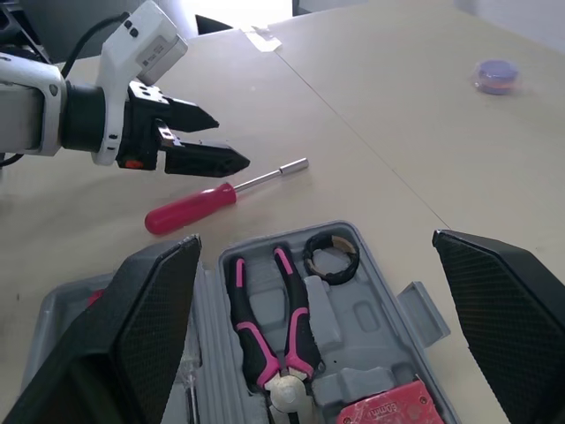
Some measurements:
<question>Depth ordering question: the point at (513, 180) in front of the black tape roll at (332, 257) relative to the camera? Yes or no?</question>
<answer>No</answer>
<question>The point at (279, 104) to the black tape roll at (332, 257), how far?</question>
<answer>About 26 centimetres</answer>
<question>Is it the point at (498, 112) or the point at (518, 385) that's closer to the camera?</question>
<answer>The point at (518, 385)</answer>
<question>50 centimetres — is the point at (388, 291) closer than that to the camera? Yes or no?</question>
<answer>Yes</answer>
